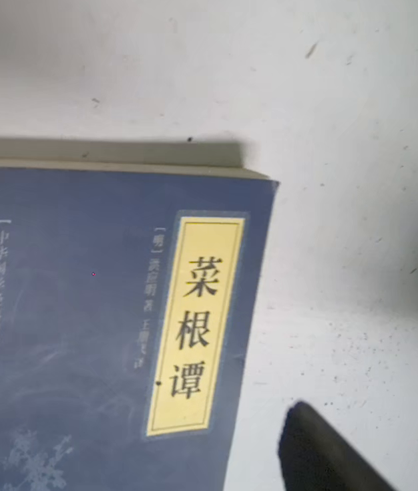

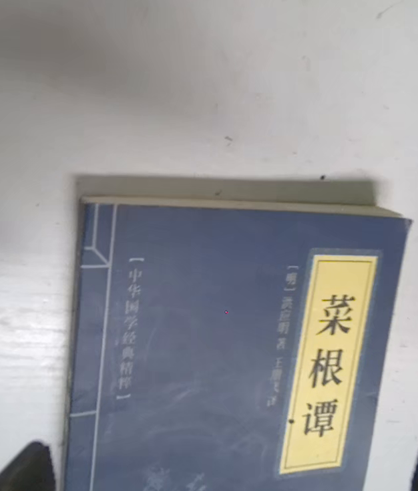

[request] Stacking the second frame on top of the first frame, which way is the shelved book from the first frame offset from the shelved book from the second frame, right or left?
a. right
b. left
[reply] b
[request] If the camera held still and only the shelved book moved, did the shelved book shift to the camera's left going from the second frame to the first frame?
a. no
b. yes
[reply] b
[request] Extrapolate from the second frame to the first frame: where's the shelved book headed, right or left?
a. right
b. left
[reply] b
